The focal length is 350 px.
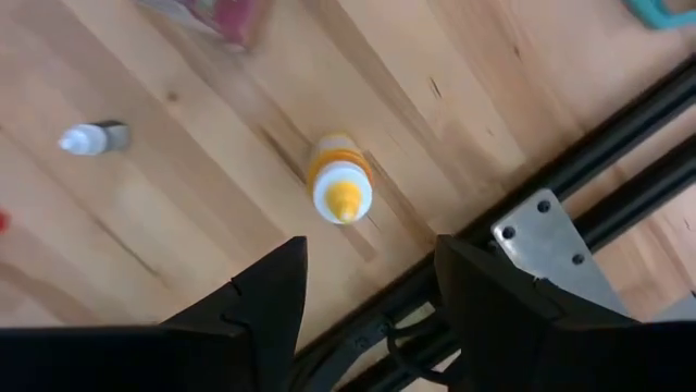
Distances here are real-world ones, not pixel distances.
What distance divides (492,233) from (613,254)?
11.4 centimetres

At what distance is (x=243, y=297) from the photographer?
68mm

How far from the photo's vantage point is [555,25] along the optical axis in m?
0.236

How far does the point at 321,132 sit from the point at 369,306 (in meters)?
0.141

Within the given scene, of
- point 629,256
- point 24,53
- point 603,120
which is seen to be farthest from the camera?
point 629,256

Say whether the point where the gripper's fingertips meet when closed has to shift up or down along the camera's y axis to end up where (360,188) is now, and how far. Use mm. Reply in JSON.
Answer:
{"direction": "up", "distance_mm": 21}

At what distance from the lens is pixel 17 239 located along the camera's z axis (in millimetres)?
250

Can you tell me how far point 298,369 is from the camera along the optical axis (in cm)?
27.4

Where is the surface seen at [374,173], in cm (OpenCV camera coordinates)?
(2.1, -1.5, 25.5)

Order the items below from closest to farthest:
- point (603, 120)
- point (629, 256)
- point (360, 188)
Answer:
point (360, 188), point (603, 120), point (629, 256)

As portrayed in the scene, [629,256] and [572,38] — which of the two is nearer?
[572,38]

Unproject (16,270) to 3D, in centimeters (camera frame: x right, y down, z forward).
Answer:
(-23.9, 5.6, 25.6)

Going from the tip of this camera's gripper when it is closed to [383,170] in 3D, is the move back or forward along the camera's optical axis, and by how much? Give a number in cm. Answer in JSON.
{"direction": "forward", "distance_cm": 14.6}

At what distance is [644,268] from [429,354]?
0.186m

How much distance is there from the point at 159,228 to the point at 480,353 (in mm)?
240

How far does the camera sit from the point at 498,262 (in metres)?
0.086

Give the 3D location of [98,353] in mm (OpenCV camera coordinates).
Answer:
(-24, 16, 35)

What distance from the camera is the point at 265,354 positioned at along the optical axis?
0.223 feet

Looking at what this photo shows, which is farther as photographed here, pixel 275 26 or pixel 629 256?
pixel 629 256

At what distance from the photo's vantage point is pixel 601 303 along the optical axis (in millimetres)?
267

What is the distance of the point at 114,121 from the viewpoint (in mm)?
233

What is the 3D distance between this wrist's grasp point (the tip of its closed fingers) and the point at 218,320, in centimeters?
5.9

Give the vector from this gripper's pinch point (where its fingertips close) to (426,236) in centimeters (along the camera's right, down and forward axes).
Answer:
(5.2, 1.4, 16.3)

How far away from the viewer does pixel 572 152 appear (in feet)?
0.830

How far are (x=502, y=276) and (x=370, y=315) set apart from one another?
0.673 ft

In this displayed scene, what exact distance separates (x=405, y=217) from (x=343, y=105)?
9.4 cm

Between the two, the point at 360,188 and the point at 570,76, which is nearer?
the point at 360,188
